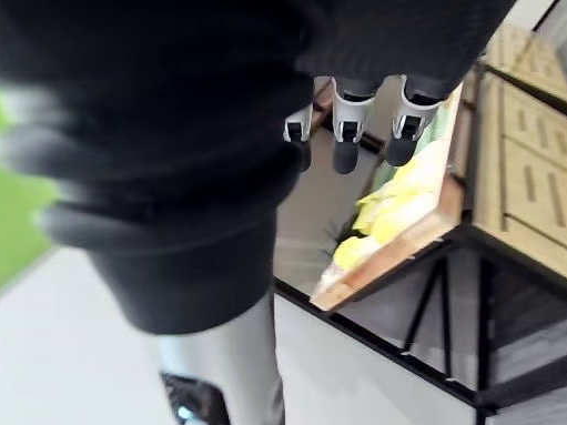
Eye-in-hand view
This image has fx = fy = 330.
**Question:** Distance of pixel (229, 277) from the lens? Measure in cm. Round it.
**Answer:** 8 centimeters

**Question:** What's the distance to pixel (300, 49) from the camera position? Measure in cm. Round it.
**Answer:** 6 centimeters

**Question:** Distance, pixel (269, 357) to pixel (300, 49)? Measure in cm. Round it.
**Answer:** 11 centimeters

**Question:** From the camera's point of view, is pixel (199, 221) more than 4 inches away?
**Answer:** No

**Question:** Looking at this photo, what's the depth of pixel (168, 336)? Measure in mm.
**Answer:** 92 millimeters

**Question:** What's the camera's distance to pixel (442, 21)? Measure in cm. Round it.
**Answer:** 7 centimeters

